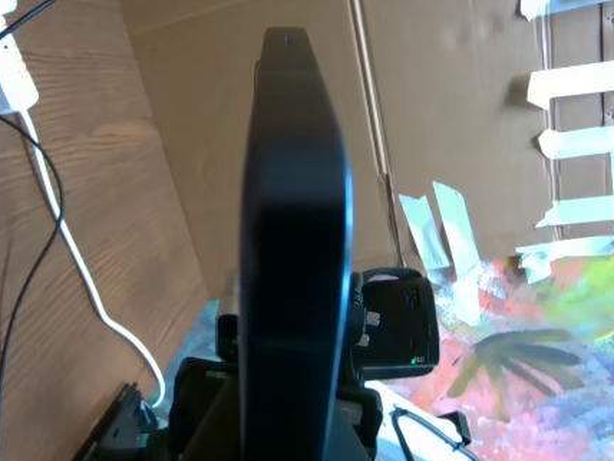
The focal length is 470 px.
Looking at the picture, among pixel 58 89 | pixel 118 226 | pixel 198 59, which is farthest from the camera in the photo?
pixel 198 59

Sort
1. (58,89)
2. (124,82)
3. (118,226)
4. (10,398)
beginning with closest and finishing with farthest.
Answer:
(10,398) → (58,89) → (118,226) → (124,82)

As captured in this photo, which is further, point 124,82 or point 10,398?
point 124,82

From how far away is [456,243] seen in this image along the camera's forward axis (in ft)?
3.288

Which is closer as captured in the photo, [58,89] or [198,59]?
[58,89]

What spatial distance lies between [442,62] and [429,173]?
0.207 metres

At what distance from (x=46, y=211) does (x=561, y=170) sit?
903 mm

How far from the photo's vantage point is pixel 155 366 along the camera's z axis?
75.8 cm

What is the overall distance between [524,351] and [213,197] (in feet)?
2.517

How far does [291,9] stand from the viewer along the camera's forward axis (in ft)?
2.856

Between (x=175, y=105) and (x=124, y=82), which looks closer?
(x=124, y=82)

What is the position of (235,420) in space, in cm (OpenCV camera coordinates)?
(-1.2, 3.1, 7.4)

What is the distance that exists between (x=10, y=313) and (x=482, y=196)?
84.4cm

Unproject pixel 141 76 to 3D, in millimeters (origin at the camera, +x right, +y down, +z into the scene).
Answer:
(-337, -312, 920)

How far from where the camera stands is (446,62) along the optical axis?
88.7cm

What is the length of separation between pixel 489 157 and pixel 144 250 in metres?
0.679

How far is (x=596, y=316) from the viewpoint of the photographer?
1.035 m

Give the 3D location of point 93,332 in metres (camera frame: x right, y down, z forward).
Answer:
(-0.299, 0.143, 0.625)

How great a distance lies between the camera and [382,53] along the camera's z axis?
88.8cm

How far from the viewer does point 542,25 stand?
860 millimetres

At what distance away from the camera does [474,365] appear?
3.598 feet

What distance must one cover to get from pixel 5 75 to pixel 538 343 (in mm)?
1108

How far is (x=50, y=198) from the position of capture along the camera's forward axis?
1.904ft
